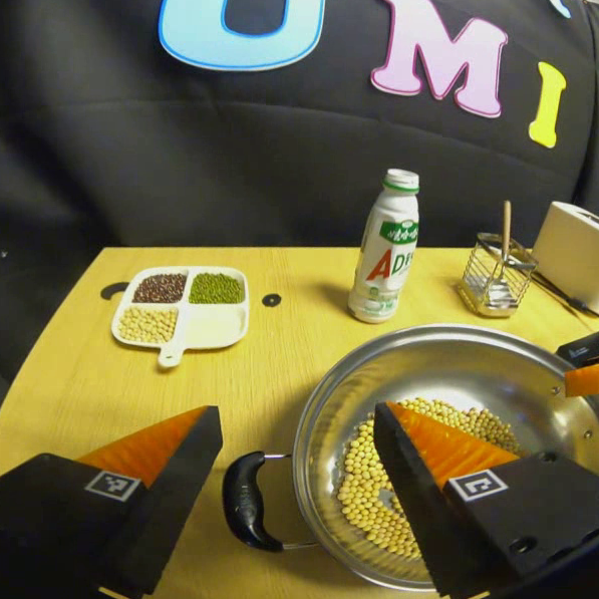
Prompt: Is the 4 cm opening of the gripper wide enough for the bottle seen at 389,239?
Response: no

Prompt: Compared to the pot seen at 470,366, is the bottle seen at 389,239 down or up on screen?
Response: up

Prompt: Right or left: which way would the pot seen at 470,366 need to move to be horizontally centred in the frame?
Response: left

